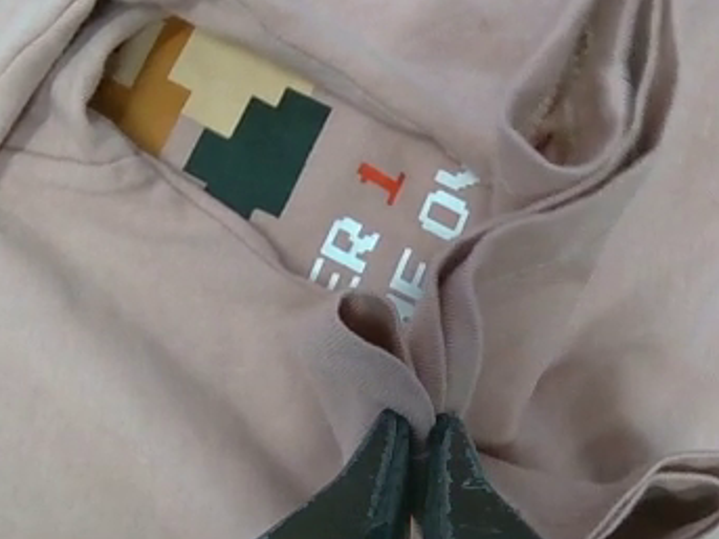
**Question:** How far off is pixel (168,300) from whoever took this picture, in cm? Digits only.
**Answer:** 22.3

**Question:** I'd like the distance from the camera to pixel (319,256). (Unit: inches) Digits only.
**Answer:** 9.0

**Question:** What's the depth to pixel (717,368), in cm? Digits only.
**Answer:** 21.4

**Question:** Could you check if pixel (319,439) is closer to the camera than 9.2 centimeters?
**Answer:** no

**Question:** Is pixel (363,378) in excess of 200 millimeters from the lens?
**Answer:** no

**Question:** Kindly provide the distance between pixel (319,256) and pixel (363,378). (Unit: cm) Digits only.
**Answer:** 9.3

